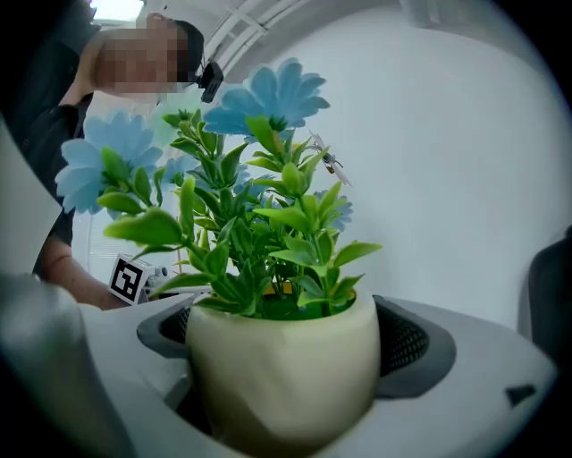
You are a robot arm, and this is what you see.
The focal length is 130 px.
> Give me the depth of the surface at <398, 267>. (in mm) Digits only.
266
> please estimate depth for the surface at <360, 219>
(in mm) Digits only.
337
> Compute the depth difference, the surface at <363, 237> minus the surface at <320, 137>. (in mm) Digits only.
-90
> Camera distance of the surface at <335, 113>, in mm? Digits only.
377
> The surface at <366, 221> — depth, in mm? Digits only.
325
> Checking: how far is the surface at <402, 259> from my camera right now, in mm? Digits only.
261
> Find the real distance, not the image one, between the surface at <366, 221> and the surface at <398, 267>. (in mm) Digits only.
142
